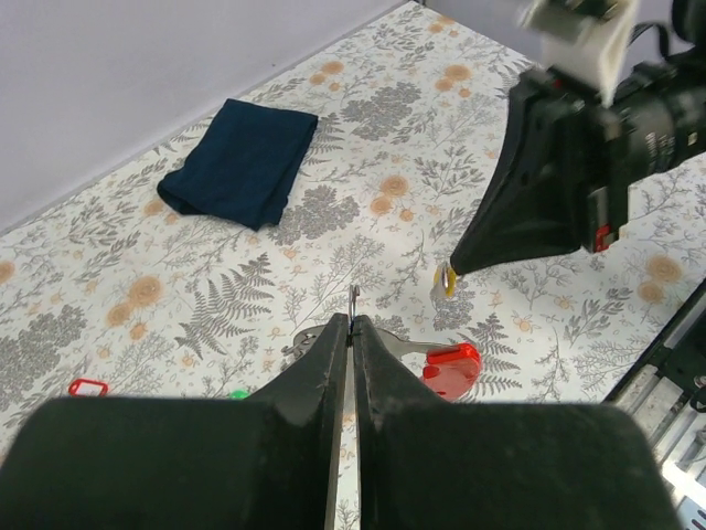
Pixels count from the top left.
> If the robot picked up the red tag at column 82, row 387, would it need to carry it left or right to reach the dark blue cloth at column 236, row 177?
right
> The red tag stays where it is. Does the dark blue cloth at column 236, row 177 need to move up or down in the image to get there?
down
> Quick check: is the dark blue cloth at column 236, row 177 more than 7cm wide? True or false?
true
